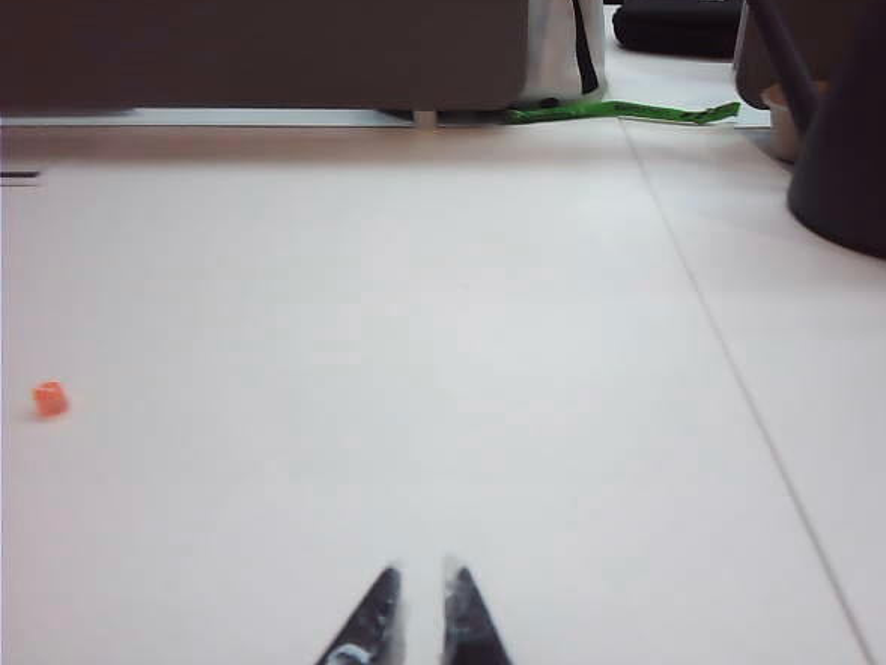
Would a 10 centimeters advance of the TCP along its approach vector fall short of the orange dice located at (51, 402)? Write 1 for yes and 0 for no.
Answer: 1
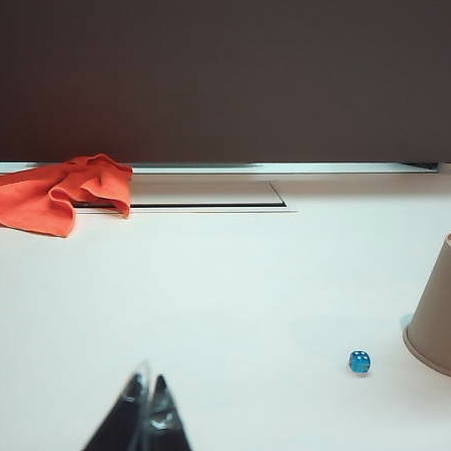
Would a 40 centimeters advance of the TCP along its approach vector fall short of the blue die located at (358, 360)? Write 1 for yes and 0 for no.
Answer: 0
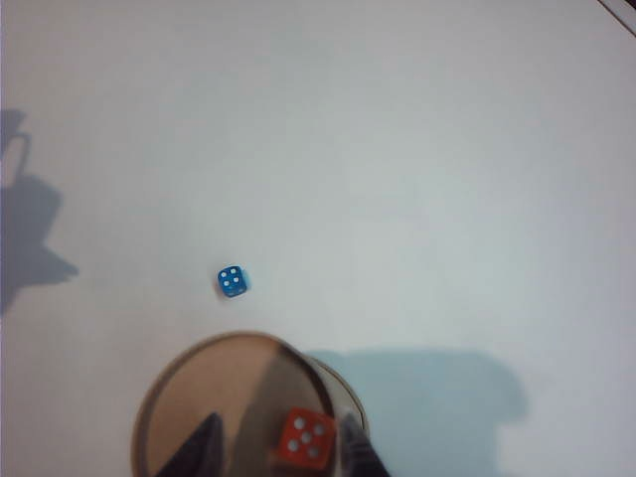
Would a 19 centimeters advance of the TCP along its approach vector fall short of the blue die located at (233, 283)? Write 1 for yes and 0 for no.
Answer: 0
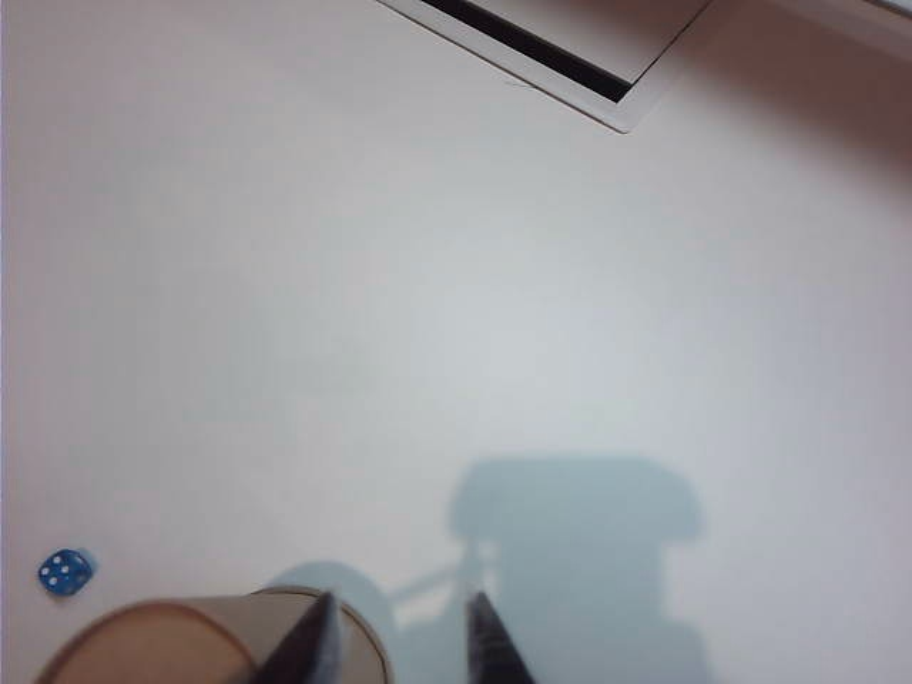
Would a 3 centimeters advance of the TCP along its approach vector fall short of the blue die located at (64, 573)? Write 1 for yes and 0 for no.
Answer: 1
